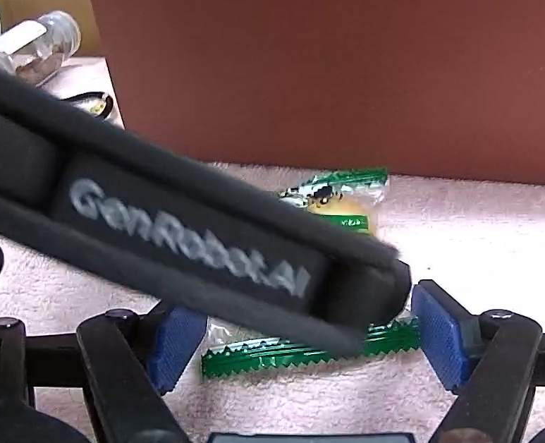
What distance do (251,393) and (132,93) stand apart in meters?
0.15

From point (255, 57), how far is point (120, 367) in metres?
0.15

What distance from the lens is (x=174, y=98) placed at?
22.2 cm

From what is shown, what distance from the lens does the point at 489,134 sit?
0.19 meters

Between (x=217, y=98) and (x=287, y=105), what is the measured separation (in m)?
0.03

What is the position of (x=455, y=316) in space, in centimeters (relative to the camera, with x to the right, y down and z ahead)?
(3.6, 1.9, 10.0)

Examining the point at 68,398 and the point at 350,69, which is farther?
the point at 350,69

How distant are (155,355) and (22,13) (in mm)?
444

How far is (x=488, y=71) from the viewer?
172 millimetres

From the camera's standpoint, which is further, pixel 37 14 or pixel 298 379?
pixel 37 14

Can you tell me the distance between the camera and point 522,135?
18.3cm

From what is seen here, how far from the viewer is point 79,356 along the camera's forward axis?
0.09 metres

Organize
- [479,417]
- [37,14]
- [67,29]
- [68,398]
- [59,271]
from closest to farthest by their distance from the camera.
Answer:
1. [479,417]
2. [68,398]
3. [59,271]
4. [67,29]
5. [37,14]

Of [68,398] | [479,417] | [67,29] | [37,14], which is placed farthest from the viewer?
[37,14]

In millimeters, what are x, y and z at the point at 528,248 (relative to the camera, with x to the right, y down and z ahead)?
(86, 11, 164)

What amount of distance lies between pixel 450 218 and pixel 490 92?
0.05m

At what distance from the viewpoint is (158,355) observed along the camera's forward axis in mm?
99

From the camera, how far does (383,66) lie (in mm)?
183

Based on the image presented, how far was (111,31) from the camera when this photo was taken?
211 millimetres

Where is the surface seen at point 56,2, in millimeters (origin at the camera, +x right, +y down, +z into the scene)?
(-195, -188, 409)

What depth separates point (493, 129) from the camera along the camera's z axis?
18.5 cm

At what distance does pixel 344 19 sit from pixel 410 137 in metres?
0.05

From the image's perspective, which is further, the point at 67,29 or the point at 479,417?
the point at 67,29
